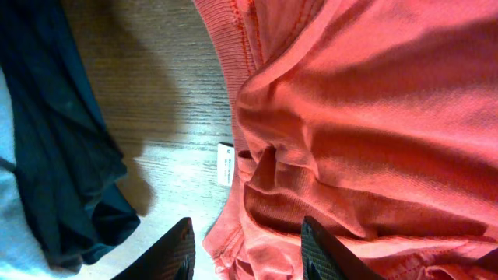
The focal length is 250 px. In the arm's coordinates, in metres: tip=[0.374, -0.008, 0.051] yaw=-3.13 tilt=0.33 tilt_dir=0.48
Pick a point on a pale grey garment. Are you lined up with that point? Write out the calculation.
Pale grey garment: at (23, 263)
Going straight down, the gripper lands at: (270, 167)
Error right in the picture: about -0.109 m
Error up in the picture: about -0.041 m
Picture right, in the arm's axes = (cos(yaw), sin(yaw)) = (cos(-3.13), sin(-3.13)) = (-1.000, -0.012)
Picture up, in the arm's axes = (-sin(yaw), cos(yaw)) = (0.012, -1.000)
Move = error right * picture right + error up * picture up = -0.109 * (-1.000, -0.012) + (-0.041) * (0.012, -1.000) = (0.109, 0.042) m
New position = tip + move = (0.374, -0.008) + (0.109, 0.042) = (0.483, 0.034) m
Distance to move = sqrt(0.109^2 + 0.042^2) = 0.117 m
Lined up (within 0.02 m)? 0.117 >= 0.02, so no
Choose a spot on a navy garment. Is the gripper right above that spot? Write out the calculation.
Navy garment: at (82, 218)
Going straight down, the gripper lands at: (270, 167)
Error right in the picture: about -0.102 m
Error up in the picture: about -0.040 m
Picture right, in the arm's axes = (cos(yaw), sin(yaw)) = (cos(-3.13), sin(-3.13)) = (-1.000, -0.012)
Picture up, in the arm's axes = (-sin(yaw), cos(yaw)) = (0.012, -1.000)
Move = error right * picture right + error up * picture up = -0.102 * (-1.000, -0.012) + (-0.040) * (0.012, -1.000) = (0.102, 0.041) m
New position = tip + move = (0.374, -0.008) + (0.102, 0.041) = (0.476, 0.033) m
Distance to move = sqrt(0.102^2 + 0.041^2) = 0.110 m
Lined up (within 0.02 m)? 0.110 >= 0.02, so no
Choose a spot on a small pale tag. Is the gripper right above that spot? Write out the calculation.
Small pale tag: at (226, 150)
Going straight down, the gripper lands at: (270, 167)
Error right in the picture: about -0.032 m
Error up in the picture: about -0.012 m, ignoring height (the point only appears above the landing spot because of the viewpoint)
Picture right, in the arm's axes = (cos(yaw), sin(yaw)) = (cos(-3.13), sin(-3.13)) = (-1.000, -0.012)
Picture up, in the arm's axes = (-sin(yaw), cos(yaw)) = (0.012, -1.000)
Move = error right * picture right + error up * picture up = -0.032 * (-1.000, -0.012) + (-0.012) * (0.012, -1.000) = (0.032, 0.012) m
New position = tip + move = (0.374, -0.008) + (0.032, 0.012) = (0.406, 0.004) m
Distance to move = sqrt(0.032^2 + 0.012^2) = 0.034 m
Lined up (within 0.02 m)? 0.034 >= 0.02, so no
